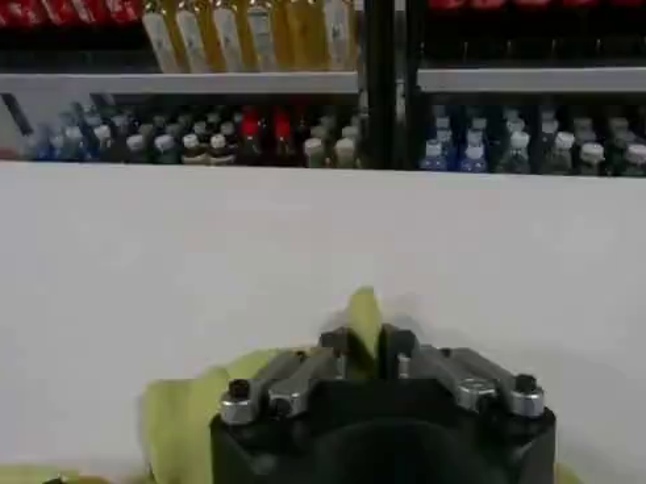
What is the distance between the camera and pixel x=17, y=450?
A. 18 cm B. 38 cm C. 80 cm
A
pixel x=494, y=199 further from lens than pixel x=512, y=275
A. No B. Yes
B
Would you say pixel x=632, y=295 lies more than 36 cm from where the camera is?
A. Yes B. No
B
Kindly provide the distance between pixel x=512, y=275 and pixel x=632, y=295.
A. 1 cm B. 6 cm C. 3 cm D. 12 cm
B
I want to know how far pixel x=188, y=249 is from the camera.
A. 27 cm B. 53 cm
A
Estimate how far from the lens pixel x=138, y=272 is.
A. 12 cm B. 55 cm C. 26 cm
C
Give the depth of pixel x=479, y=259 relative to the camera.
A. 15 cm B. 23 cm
B
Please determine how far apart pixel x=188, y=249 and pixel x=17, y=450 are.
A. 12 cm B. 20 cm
A
